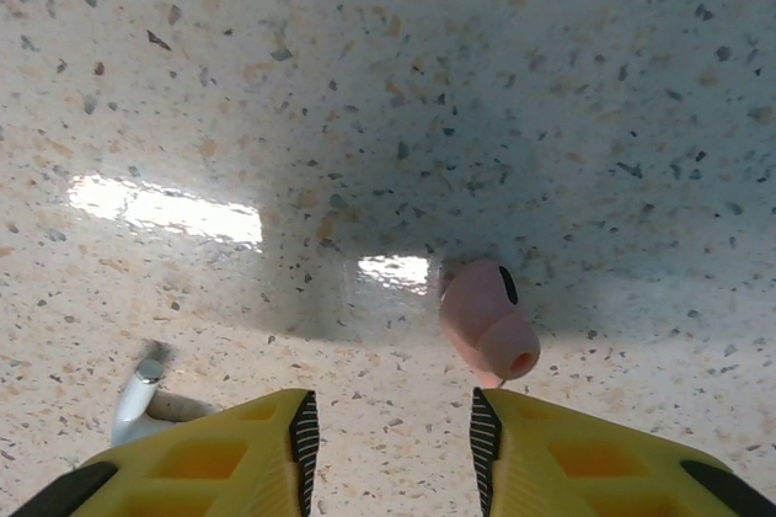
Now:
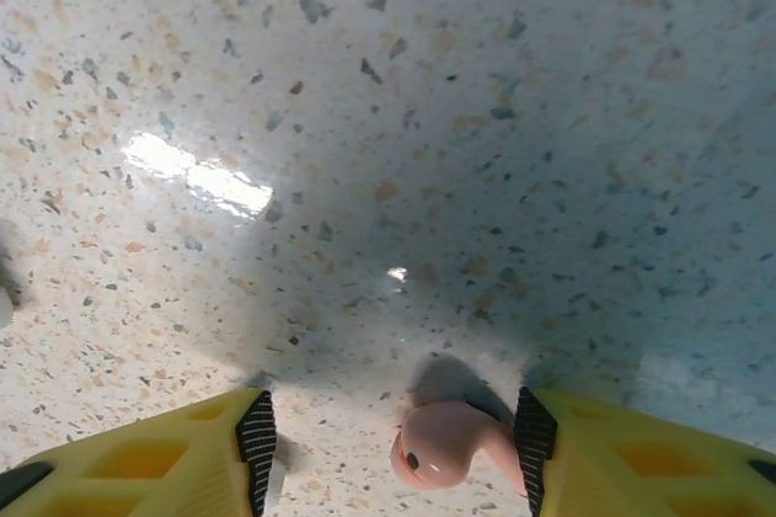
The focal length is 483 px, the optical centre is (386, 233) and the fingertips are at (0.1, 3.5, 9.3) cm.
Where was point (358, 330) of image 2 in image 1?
[227, 283]
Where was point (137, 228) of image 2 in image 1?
[0, 232]
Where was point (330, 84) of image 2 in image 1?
[127, 59]
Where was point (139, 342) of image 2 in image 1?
[38, 342]
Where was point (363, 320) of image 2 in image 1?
[228, 272]
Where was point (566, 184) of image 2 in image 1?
[356, 106]
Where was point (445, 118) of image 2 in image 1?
[235, 70]
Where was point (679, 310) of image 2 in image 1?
[490, 200]
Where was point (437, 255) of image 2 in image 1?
[270, 197]
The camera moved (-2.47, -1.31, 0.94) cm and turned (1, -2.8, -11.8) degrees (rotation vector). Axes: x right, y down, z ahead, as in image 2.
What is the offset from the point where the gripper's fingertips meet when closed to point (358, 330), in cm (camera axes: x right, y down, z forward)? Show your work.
Same point in image 1: (227, 283)
Lens distortion: small
Without the rotation = (227, 283) rotated by (-1, 2.8, 11.8) degrees = (245, 260)
Parallax in x = 245 - 358 = -113 px
Pixels from centre = 245 - 386 = -141 px
Depth = (focal length * move right - pixels from centre * move ahead) / parallax = (483 * (-2.47) - (-141) * 0.94) / (-113) = (-1193.01 - (-132.54)) / (-113) = -1060.47 / (-113) = 9.4 cm
Right of the camera = (x - centre x) * depth / focal length = (358 - 386) * 9.4 / 483 = -0.5 cm
Down from the camera = (y - centre y) * depth / focal length = (330 - 233) * 9.4 / 483 = 1.9 cm
Offset = (right, down, depth) - fingertips = (-0.5, 1.9, 9.4) - (0.1, 3.5, 9.3) = (-0.6, -1.6, 0.1) cm
Between the fingers? maybe
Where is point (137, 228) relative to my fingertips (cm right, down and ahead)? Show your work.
Same point in image 1: (0, 232)
Lens distortion: small
Without the rotation = (0, 232) rotated by (-1, 2.8, 11.8) degrees = (45, 167)
Parallax in x = 45 - 137 = -92 px
Pixels from centre = 45 - 386 = -341 px
Depth = (focal length * move right - pixels from centre * move ahead) / parallax = (483 * (-2.47) - (-341) * 0.94) / (-92) = (-1193.01 - (-320.54)) / (-92) = -872.47 / (-92) = 9.5 cm
Right of the camera = (x - centre x) * depth / focal length = (137 - 386) * 9.5 / 483 = -4.9 cm
Down from the camera = (y - centre y) * depth / focal length = (228 - 233) * 9.5 / 483 = -0.1 cm
Offset = (right, down, depth) - fingertips = (-4.9, -0.1, 9.5) - (0.1, 3.5, 9.3) = (-5.0, -3.6, 0.2) cm
Between the fingers? no
